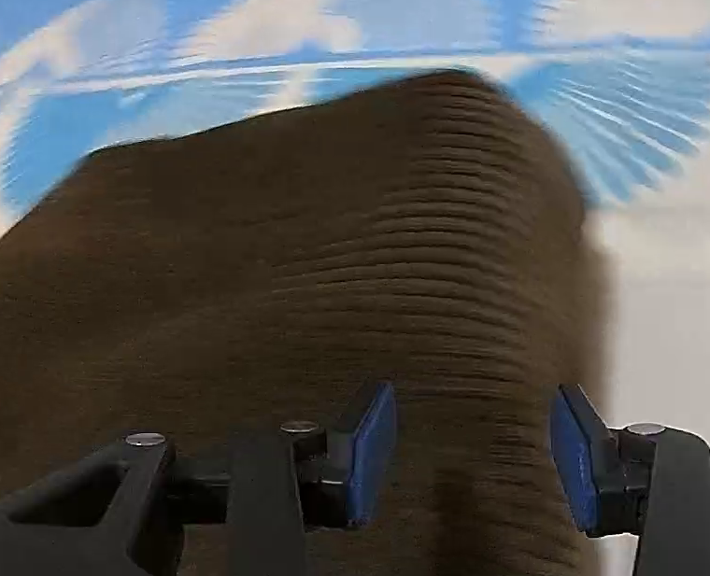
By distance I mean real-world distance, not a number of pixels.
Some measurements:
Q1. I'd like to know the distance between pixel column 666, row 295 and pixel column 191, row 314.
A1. ~20 centimetres

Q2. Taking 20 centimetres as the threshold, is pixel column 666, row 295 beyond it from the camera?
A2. yep

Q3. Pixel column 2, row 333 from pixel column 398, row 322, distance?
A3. ~19 centimetres

